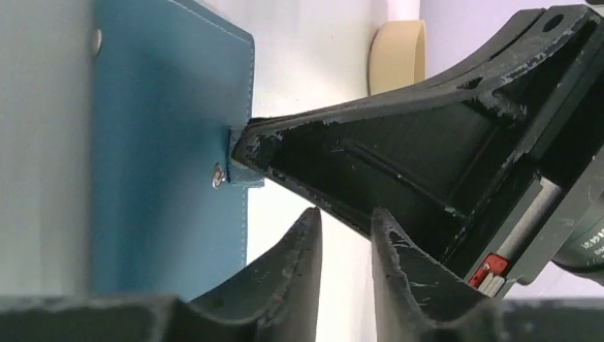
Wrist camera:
The surface at (576,162) lies at roughly 12.9 centimeters from the camera.
Between the surface at (533,184) and the surface at (254,189), the one that lies farther from the camera is the surface at (254,189).
The distance from the camera to the surface at (10,195) is 10.2 centimeters.
